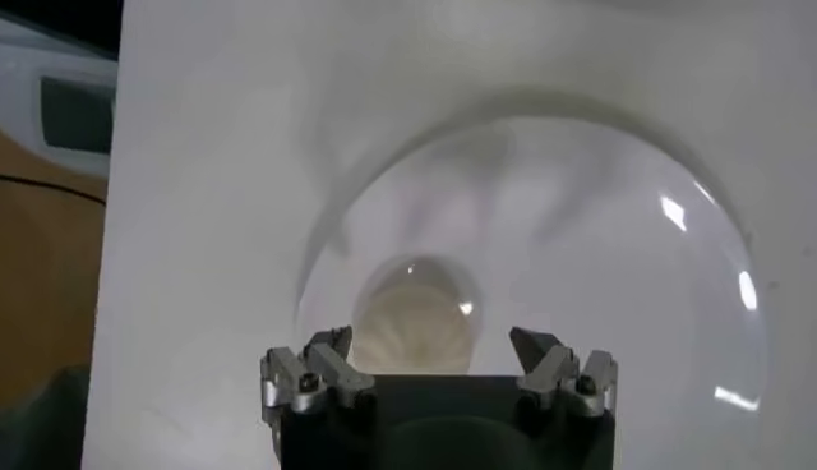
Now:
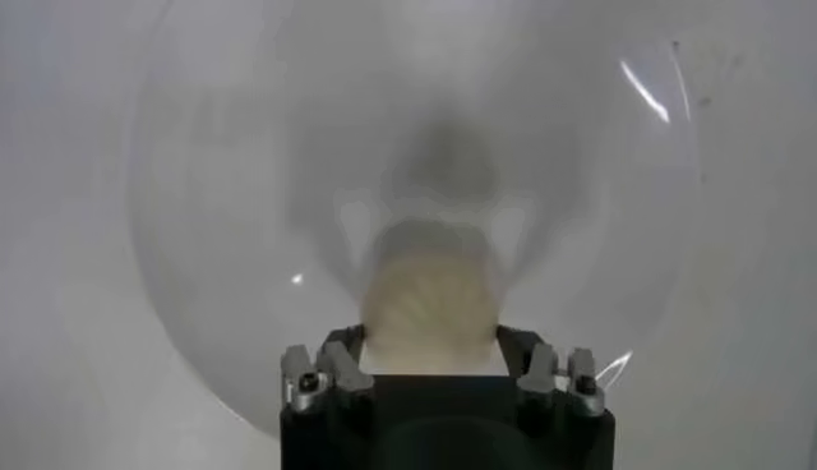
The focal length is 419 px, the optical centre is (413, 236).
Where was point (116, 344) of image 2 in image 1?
[263, 451]
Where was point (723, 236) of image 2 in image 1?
[785, 402]
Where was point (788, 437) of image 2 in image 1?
out of view
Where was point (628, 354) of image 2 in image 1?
out of view
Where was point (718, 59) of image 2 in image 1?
[788, 249]
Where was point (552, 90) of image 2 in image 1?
[638, 271]
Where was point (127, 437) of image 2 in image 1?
out of view
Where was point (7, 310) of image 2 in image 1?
[186, 417]
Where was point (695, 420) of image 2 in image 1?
out of view
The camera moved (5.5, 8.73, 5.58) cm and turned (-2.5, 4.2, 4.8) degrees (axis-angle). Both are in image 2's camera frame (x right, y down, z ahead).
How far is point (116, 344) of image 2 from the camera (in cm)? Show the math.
Same point in image 1: (263, 451)
Lens distortion: small
Without the rotation = (263, 451) rotated by (2.5, -4.2, -4.8) degrees = (249, 447)
Disparity in x = 249 − 116 = 133 px
Pixels from centre = 249 − 413 = -164 px
Depth = (focal length × move right − pixels from centre × move ahead) / disparity = (419 × 5.5 − (-164) × 5.58) / 133 = (2304.5 − (-915.12)) / 133 = 3219.62 / 133 = 24.2 cm
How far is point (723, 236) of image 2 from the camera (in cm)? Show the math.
Same point in image 1: (785, 402)
Lens distortion: small
Without the rotation = (785, 402) rotated by (2.5, -4.2, -4.8) degrees = (739, 344)
Disparity in y = 344 − 236 = 108 px
Pixels from centre = 344 − 236 = 108 px
Depth = (focal length × move down − pixels from centre × move ahead) / disparity = (419 × 8.73 − 108 × 5.58) / 108 = (3657.87 − 602.64) / 108 = 3055.23 / 108 = 28.3 cm
